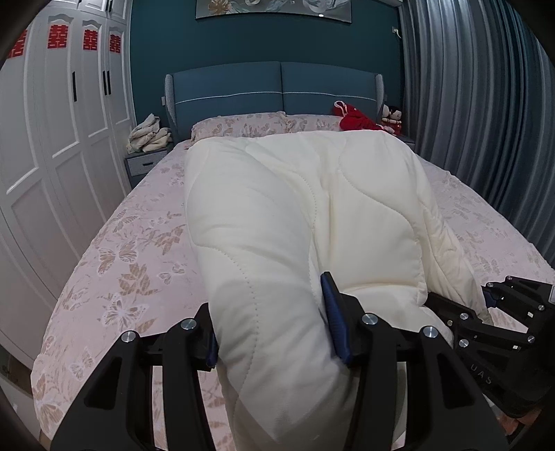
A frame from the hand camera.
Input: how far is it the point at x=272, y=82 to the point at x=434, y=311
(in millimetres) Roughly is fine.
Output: 1801 mm
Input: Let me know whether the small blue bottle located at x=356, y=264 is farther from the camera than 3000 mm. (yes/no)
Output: not in view
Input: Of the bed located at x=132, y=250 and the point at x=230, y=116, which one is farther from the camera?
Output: the point at x=230, y=116
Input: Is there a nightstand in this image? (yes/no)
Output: yes
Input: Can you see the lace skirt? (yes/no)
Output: no
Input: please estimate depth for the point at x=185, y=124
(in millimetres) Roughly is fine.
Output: 1456 mm
